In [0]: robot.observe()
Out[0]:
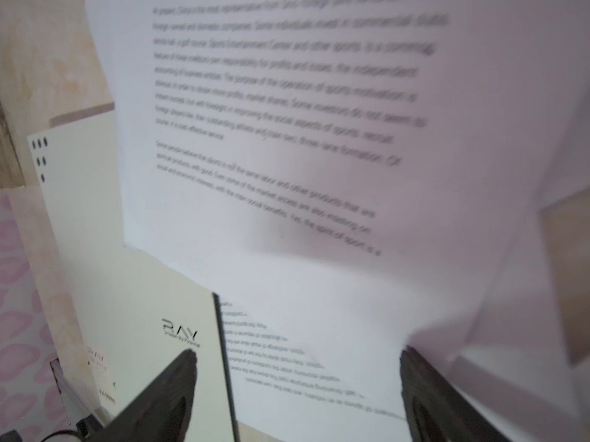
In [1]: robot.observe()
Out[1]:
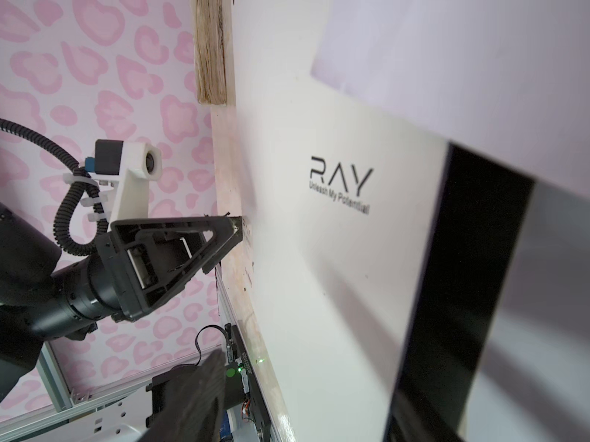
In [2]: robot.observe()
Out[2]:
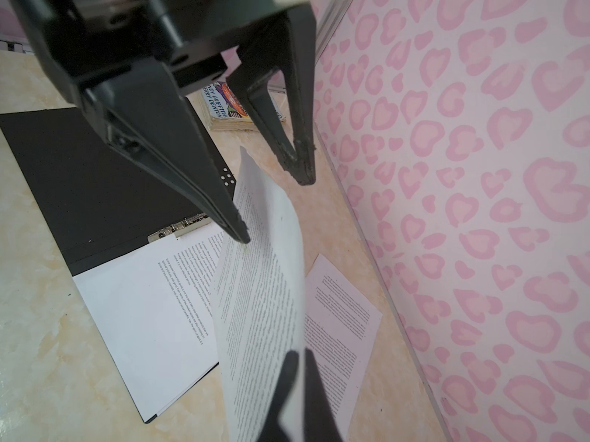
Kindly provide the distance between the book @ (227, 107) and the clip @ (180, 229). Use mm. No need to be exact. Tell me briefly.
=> approx 297 mm
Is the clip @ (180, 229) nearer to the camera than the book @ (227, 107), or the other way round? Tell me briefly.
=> The clip, it seems.
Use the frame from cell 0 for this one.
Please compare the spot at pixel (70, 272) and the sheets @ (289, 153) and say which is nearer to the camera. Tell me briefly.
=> the sheets @ (289, 153)
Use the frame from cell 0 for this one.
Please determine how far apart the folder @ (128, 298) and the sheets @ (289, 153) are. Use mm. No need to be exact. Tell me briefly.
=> Around 218 mm.
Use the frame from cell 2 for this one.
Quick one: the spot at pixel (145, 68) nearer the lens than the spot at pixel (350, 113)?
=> Yes
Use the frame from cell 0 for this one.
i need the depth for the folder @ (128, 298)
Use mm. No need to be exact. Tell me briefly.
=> Roughly 231 mm.
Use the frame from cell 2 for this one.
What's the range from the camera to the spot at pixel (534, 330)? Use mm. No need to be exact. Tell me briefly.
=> I'd estimate 432 mm.
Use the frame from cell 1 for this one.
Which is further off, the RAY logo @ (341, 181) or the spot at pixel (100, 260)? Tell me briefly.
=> The spot at pixel (100, 260) is further away.
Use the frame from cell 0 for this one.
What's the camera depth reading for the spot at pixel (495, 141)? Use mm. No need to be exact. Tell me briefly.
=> Its depth is about 71 mm.
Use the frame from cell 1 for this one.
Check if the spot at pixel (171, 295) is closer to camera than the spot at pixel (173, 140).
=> Yes
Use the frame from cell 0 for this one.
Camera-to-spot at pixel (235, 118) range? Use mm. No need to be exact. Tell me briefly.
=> About 119 mm from the camera.
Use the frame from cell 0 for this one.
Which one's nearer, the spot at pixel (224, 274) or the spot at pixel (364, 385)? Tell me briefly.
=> That would be the spot at pixel (364, 385).
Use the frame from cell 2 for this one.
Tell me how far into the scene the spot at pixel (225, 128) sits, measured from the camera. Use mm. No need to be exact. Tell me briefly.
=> Roughly 579 mm.
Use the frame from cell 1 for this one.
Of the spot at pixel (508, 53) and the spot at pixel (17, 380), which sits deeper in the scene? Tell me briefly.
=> The spot at pixel (17, 380), I'd say.
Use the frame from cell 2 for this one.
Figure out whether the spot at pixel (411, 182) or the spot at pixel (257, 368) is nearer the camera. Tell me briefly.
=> The spot at pixel (257, 368) is in front.
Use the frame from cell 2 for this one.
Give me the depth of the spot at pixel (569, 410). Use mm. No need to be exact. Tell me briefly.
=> Maybe 409 mm.
